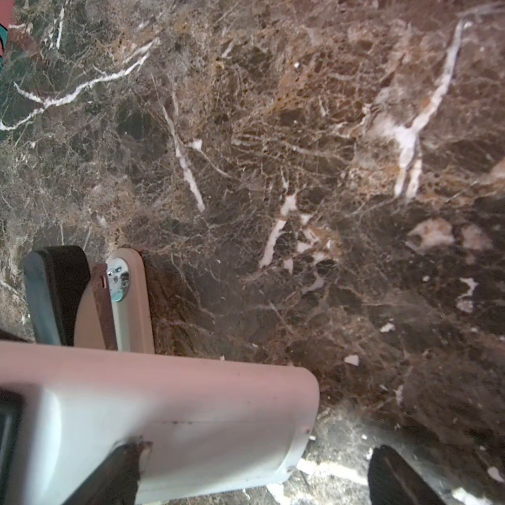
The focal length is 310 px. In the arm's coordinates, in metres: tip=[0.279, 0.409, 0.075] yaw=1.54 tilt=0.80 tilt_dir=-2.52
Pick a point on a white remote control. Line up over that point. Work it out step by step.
White remote control: at (196, 418)
Where the gripper would land: (288, 435)
Error right in the image ~ -0.015 m
Error up in the image ~ 0.012 m
Image right, in the arm's axes = (cos(yaw), sin(yaw)) = (cos(1.54), sin(1.54)) = (0.031, 1.000)
Image up, in the arm's axes = (-sin(yaw), cos(yaw)) = (-1.000, 0.031)
Move = error right * image right + error up * image up = -0.015 * (0.031, 1.000) + 0.012 * (-1.000, 0.031) = (-0.012, -0.015) m
Goal = tip + move = (0.279, 0.409) + (-0.012, -0.015) = (0.267, 0.394) m
Length of the move = sqrt((-0.012)**2 + (-0.015)**2) = 0.019 m
Lined up before moving (within 0.02 m)? 0.019 < 0.02, so yes
